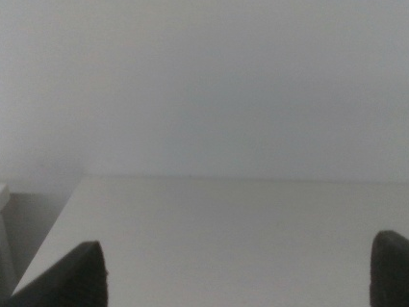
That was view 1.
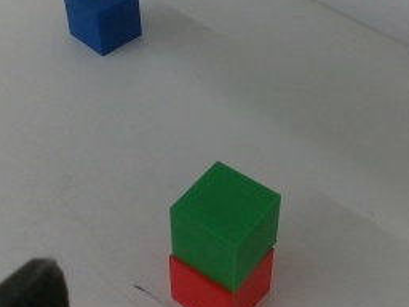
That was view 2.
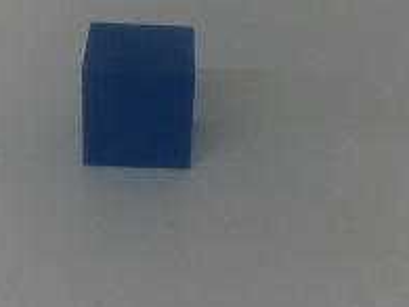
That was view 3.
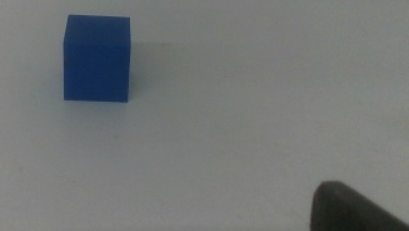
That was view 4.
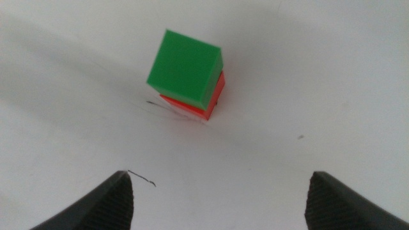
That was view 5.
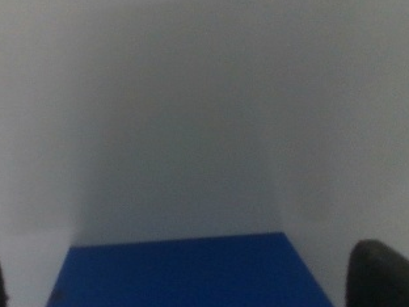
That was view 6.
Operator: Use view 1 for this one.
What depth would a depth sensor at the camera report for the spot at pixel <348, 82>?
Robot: 60.4 centimetres
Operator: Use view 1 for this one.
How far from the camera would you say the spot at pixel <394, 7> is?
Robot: 56.4 centimetres
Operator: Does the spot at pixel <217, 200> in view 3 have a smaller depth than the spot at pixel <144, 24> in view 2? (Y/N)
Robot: Y
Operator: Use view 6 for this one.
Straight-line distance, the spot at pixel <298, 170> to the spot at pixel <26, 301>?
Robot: 7.6 centimetres
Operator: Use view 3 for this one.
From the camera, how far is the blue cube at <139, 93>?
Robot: 41.5 centimetres
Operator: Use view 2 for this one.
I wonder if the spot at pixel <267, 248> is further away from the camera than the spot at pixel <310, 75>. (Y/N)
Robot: N
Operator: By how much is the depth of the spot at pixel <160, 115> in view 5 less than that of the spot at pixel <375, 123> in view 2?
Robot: 25.5 centimetres
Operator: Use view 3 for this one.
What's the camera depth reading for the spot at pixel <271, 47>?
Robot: 56.5 centimetres
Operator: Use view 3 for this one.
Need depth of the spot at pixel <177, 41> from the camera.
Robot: 44.0 centimetres
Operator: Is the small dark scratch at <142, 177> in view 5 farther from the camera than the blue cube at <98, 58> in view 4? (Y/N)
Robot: N
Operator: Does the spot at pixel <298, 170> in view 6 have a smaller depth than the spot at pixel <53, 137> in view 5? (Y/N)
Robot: Y
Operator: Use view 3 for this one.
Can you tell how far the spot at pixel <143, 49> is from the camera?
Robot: 43.0 centimetres
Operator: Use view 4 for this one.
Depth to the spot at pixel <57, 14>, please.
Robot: 55.9 centimetres
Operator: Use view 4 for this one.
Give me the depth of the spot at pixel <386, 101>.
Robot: 48.5 centimetres
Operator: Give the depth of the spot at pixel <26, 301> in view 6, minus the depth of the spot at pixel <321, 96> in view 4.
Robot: -33.2 centimetres
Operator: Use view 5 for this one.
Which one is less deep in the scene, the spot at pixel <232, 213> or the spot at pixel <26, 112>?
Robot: The spot at pixel <232, 213>
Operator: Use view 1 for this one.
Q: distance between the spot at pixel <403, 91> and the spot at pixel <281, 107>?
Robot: 17.2 centimetres
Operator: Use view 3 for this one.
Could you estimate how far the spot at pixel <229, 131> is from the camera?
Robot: 47.7 centimetres
